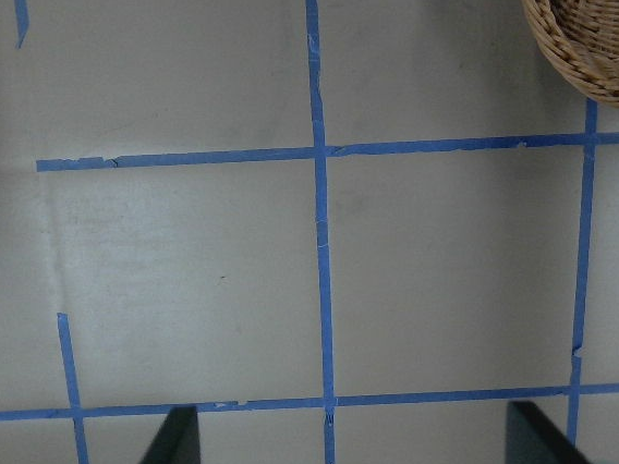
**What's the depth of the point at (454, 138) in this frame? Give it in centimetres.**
Roughly 43.6 cm.

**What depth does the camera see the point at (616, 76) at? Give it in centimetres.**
Roughly 38.4 cm.

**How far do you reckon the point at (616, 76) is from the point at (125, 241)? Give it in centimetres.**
Roughly 42.9 cm.

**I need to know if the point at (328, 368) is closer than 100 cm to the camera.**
Yes.

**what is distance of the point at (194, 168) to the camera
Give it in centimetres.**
Roughly 44.3 cm.

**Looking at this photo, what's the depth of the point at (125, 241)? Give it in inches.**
Roughly 18.0 in.

